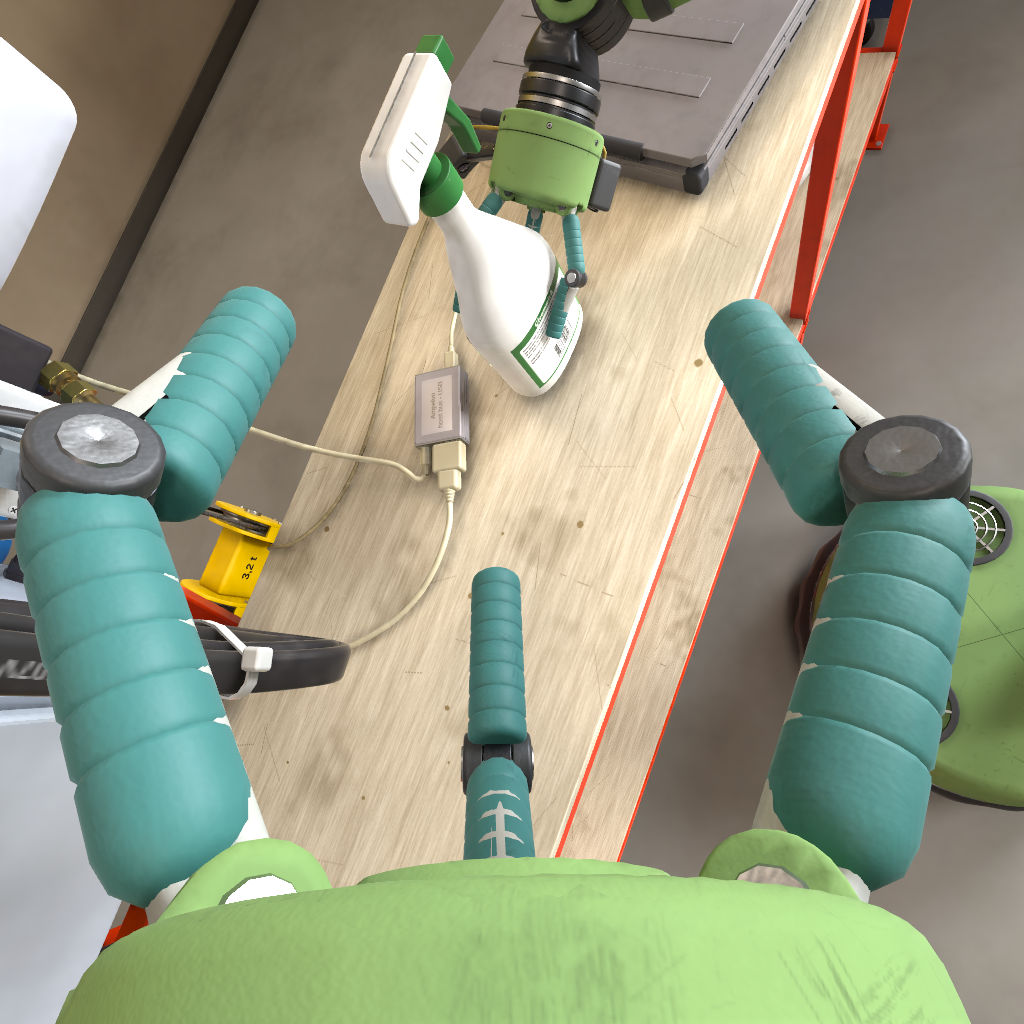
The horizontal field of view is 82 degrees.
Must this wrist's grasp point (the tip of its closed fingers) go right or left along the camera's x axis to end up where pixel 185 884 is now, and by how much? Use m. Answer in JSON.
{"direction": "left", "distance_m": 0.025}

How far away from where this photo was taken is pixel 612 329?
0.561 m

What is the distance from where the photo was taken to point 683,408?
0.518 m

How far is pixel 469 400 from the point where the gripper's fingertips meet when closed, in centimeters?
48.3

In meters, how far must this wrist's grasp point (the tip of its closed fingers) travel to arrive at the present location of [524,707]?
0.064

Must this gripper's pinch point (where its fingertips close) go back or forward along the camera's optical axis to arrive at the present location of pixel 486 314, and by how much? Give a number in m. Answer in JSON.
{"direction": "forward", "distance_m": 0.320}

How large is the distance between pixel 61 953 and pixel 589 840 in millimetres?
883

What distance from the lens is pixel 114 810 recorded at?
5.1 centimetres

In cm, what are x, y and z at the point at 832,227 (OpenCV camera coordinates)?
(66.9, -59.4, 122.0)

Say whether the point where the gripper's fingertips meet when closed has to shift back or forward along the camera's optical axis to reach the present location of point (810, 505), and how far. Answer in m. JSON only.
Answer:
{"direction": "back", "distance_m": 0.048}

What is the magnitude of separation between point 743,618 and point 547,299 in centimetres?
107.1

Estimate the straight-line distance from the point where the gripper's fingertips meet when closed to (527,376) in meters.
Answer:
0.406

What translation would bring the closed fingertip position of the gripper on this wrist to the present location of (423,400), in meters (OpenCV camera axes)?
(-0.087, -0.098, 0.464)

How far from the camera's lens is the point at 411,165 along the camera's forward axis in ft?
1.123

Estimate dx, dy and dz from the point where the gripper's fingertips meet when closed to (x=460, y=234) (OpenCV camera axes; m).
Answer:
(-0.033, -0.175, 0.273)

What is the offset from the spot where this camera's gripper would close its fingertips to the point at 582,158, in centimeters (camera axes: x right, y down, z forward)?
(5.5, -24.9, 30.9)

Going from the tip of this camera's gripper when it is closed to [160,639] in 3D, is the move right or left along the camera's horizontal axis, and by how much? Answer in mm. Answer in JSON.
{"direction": "left", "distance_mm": 33}

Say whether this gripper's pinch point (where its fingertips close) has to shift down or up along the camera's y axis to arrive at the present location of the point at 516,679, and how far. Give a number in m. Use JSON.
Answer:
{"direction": "down", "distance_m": 0.056}

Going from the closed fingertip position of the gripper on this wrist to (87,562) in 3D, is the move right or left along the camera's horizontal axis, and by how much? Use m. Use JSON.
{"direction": "left", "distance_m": 0.041}

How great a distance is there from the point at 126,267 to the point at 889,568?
3.132m
